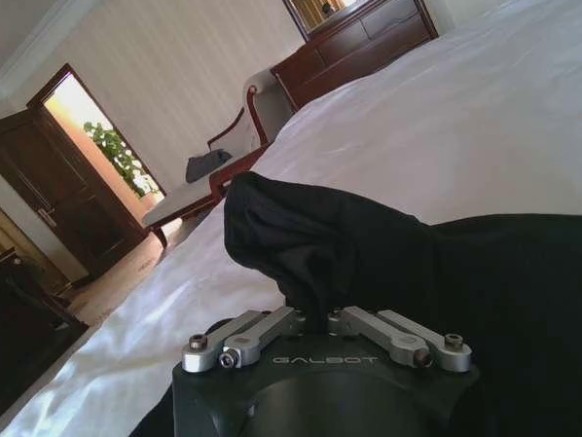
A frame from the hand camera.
Need depth of the spot at (125, 89) from the camera. Report lengths in m.
About 3.911 meters from the camera.
Estimate the camera's range to the spot at (316, 52). Report lengths in m.
The depth is 2.773 meters.
Guess how far the spot at (520, 252) is from the lens. Report lengths in m.
The depth is 0.218 meters.
Which is farther out, the spot at (500, 334) or the spot at (314, 178)?
It would be the spot at (314, 178).
Please verify whether the lens is less than 0.2 meters from the spot at (276, 298).
nope
How far is the spot at (76, 401) from me, looking through this camera, in m?
Somewhere near 0.414 meters.
